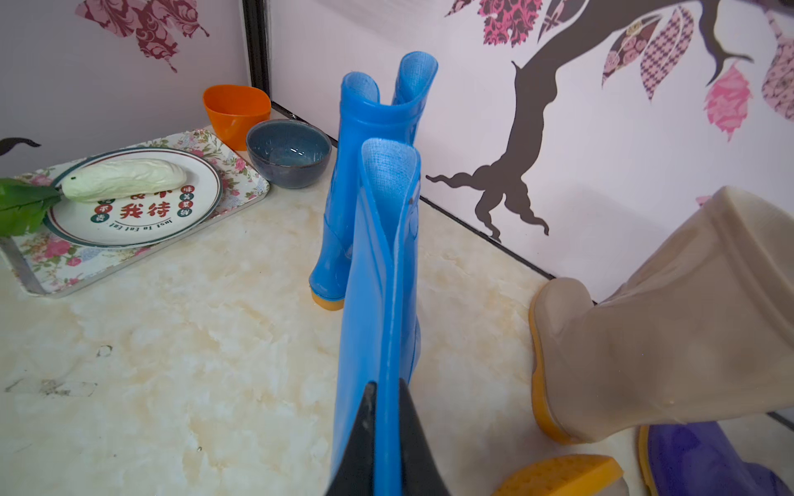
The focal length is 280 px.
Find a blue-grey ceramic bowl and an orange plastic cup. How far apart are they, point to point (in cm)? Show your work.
Blue-grey ceramic bowl: pixel (288, 145), depth ≈ 52.5 cm
Orange plastic cup: pixel (238, 106), depth ≈ 55.0 cm
Gap across the image ≈ 13.4 cm
Depth gap = 55.0 - 52.5 = 2.5 cm
Total distance = √(gap across the image² + depth gap²) = √(13.4² + 2.5²) = 13.6 cm
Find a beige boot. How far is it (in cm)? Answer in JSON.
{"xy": [679, 352], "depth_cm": 21.0}
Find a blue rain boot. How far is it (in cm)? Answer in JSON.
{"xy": [368, 119], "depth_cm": 17.9}
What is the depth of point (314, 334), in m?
0.347
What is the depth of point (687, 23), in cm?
31.9
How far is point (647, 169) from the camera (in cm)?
40.6
